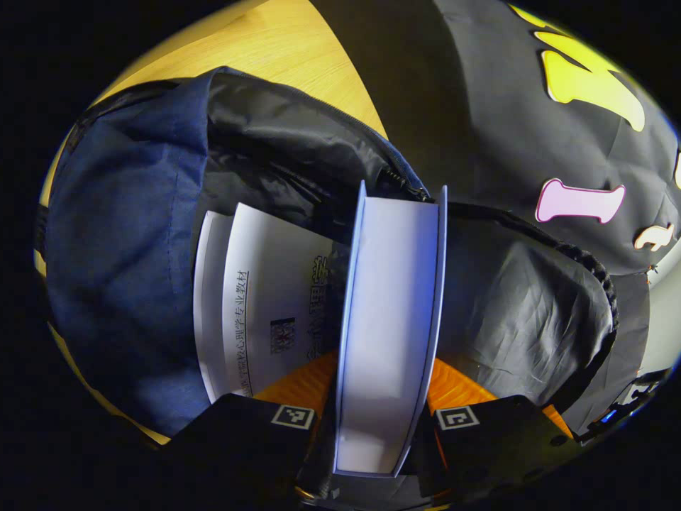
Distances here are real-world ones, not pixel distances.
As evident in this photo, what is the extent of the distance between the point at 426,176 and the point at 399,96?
9.84 inches

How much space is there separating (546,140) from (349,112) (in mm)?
360

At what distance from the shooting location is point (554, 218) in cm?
37.6

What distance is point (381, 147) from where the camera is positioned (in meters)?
0.13

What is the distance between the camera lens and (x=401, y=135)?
0.40 m

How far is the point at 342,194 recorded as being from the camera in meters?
0.17

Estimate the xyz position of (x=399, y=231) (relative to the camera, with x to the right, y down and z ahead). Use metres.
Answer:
(0.026, -0.012, 0.097)

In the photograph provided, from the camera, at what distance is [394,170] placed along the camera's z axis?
14.2cm

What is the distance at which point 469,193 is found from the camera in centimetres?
47.7

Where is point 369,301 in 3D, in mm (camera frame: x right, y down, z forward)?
(12, 23, 96)

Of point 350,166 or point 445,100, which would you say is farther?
point 445,100

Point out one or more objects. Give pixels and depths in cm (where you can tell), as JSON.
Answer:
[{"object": "blue schoolbag", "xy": [129, 234]}, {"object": "thick book", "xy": [388, 312], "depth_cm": 9.3}]

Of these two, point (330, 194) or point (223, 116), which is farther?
point (330, 194)

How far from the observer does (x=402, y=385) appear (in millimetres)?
85

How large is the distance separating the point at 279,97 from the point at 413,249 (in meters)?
0.12

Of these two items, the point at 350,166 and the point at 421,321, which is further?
the point at 350,166

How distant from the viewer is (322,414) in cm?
6.9

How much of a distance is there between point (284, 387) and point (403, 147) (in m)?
0.51
